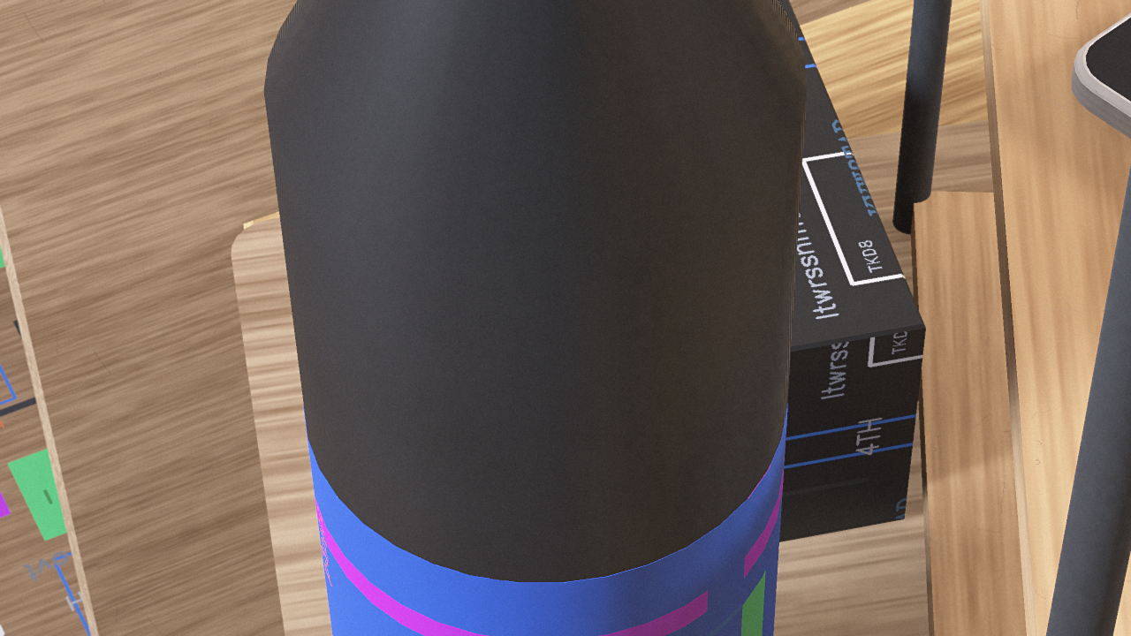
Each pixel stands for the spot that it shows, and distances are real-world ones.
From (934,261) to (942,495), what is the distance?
0.258 ft

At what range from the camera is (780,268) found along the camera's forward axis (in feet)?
1.529

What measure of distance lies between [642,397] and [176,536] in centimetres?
88.4

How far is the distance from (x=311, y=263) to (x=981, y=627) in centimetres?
25.5

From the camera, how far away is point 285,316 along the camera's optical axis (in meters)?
0.742

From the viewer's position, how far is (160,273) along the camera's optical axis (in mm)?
1194

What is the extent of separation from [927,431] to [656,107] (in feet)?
0.940

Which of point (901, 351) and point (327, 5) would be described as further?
point (901, 351)

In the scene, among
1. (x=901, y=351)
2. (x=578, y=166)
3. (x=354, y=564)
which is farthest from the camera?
(x=901, y=351)

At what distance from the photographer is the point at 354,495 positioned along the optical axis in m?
0.492

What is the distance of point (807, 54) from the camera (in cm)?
70.4

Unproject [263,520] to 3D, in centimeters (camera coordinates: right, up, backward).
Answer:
(-14.2, -9.6, -133.6)

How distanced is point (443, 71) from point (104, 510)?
88.6 cm

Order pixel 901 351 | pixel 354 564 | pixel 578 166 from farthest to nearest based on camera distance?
pixel 901 351, pixel 354 564, pixel 578 166

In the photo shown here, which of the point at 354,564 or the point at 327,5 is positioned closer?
the point at 327,5

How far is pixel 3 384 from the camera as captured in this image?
156.6 centimetres

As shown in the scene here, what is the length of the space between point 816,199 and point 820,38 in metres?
0.156

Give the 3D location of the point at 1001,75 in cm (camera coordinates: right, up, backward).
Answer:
(8.5, 4.7, -55.3)

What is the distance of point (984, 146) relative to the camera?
0.782 m

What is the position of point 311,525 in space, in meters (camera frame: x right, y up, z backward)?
(-0.062, -0.051, -0.694)

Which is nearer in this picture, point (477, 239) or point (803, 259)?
point (477, 239)

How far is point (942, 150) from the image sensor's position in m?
0.781

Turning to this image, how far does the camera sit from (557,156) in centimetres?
42.4
